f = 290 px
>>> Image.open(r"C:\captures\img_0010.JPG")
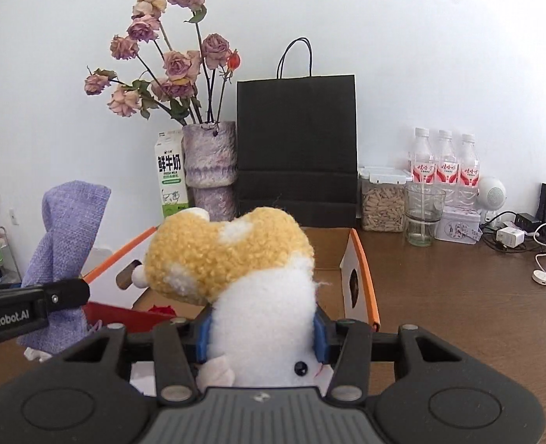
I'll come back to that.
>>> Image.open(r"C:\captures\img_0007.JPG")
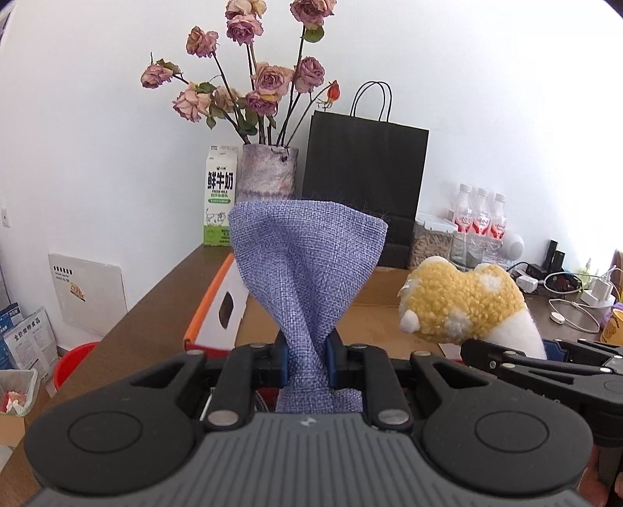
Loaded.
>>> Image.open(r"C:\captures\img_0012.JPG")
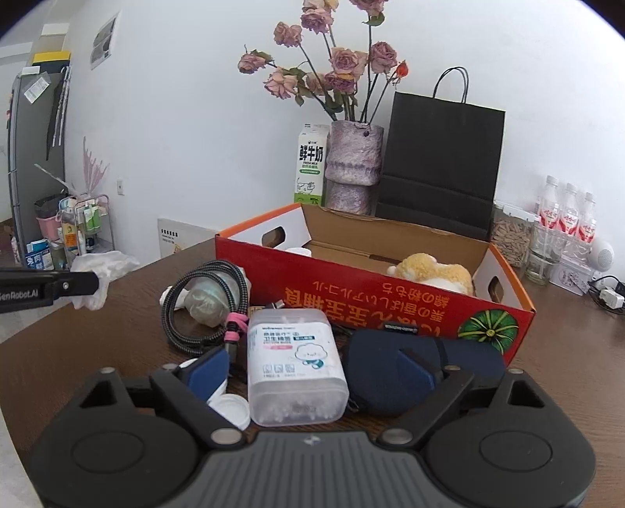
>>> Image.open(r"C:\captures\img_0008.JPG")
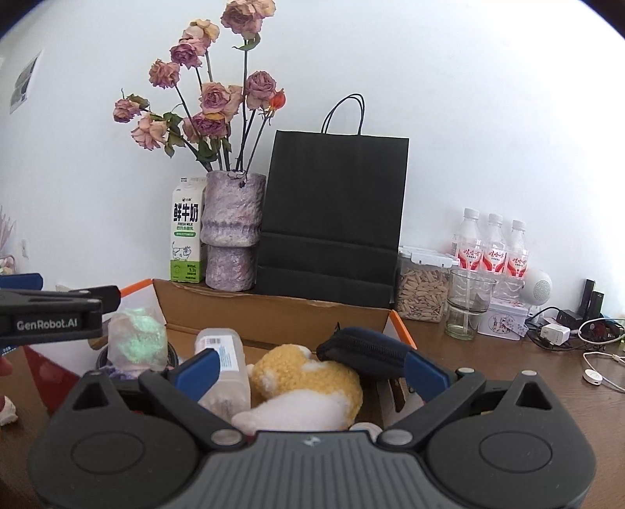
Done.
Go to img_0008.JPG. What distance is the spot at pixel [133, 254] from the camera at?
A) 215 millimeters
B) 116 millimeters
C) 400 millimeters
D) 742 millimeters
D
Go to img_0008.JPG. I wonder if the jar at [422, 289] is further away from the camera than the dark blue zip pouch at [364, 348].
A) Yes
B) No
A
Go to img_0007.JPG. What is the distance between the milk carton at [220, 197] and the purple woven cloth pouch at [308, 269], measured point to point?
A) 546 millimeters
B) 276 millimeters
A
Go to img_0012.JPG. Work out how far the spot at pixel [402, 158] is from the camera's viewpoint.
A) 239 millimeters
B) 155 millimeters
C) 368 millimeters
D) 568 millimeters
D
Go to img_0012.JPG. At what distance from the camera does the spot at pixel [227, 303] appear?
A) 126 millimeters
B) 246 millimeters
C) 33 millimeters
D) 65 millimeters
B
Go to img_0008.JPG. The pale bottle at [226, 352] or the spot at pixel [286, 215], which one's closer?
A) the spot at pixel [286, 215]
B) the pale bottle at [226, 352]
B
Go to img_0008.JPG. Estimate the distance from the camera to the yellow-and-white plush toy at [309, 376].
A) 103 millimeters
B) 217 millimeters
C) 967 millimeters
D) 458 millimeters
B
